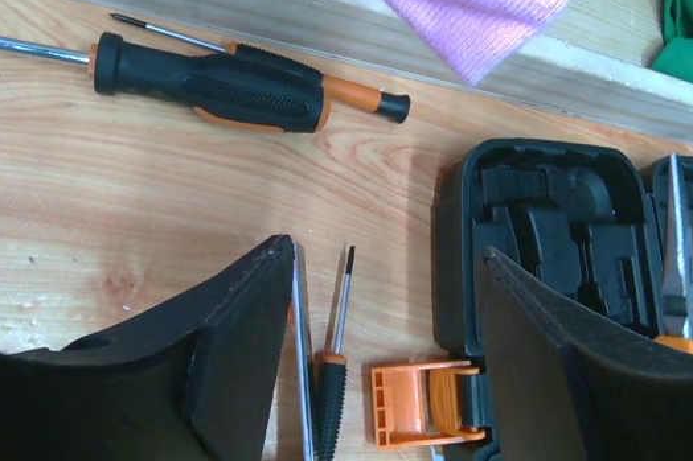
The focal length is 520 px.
<question>Were the orange-handled screwdriver at (384,103) and the black-handled screwdriver at (237,93) swapped, would the camera then see the black-handled screwdriver at (237,93) to the left or right of the orange-handled screwdriver at (384,103)?
A. left B. right</question>
<answer>B</answer>
<question>To avoid crossing, the arm entering from the image's left edge should take which object, the orange-handled screwdriver at (384,103) or the black-handled screwdriver at (237,93)?
A. the black-handled screwdriver B. the orange-handled screwdriver</question>
<answer>A</answer>
